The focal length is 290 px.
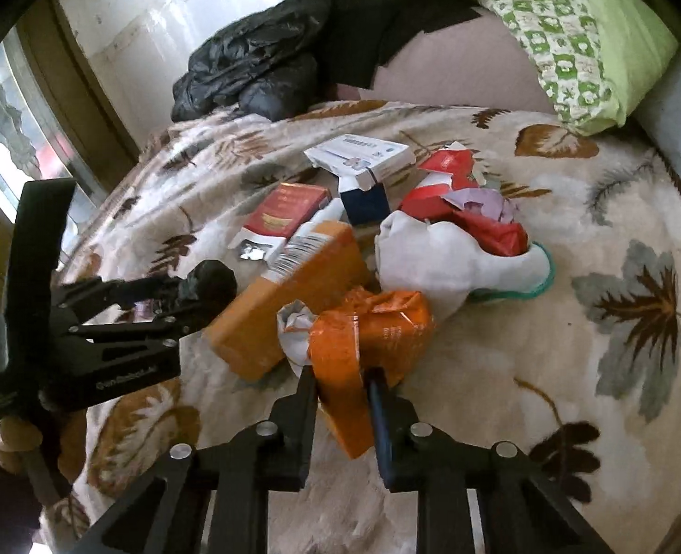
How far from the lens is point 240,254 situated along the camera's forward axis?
232 millimetres

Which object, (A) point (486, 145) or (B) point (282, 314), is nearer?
(B) point (282, 314)

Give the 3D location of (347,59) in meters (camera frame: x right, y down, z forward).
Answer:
(0.013, -0.395, 0.404)

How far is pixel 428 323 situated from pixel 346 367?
0.040 metres

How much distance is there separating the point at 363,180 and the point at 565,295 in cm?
15.9

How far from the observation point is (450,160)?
0.190m

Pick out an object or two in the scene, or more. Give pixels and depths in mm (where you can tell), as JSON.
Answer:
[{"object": "black jacket", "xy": [262, 68], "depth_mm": 393}, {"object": "crumpled orange wrapper", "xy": [373, 327], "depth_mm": 114}, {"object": "white crumpled cloth", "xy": [433, 258], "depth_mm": 125}, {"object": "orange box", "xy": [289, 295], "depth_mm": 148}, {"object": "green pillow", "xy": [576, 59]}]

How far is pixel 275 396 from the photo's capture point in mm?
154

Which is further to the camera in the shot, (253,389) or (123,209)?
(123,209)

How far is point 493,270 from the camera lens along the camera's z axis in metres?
0.117

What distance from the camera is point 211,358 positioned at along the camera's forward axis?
0.597 ft

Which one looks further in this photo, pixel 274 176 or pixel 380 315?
pixel 274 176

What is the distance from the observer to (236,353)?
0.141m

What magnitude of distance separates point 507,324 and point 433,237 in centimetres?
7.5

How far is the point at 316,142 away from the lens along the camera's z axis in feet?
1.089

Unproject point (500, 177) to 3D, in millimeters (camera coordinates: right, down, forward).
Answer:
(155, -100, 233)

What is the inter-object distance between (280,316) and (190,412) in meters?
0.105

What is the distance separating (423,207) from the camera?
0.158 meters
